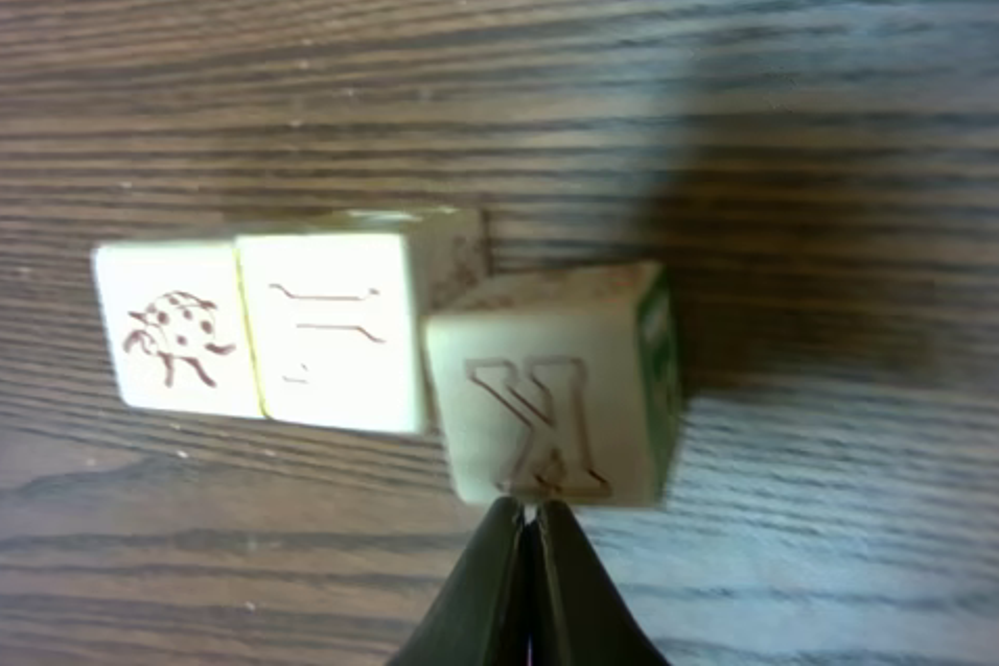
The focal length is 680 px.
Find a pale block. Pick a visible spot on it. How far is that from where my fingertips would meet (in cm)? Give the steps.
Where the fingertips would meet: pixel (525, 536), depth: about 9.5 cm
Pale block: pixel (168, 280), depth: about 10.9 cm
Forward = object depth - fingertip depth = 10.9 - 9.5 = 1.4 cm
Right of the fingertips: about -5.8 cm
Down from the fingertips: about -3.6 cm
Distance = sqrt(forward^2 + right^2 + down^2) = sqrt(1.4^2 + (-5.8)^2 + (-3.6)^2) = 7.0 cm
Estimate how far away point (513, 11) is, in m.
0.11
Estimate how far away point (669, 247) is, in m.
0.11
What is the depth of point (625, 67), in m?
0.11
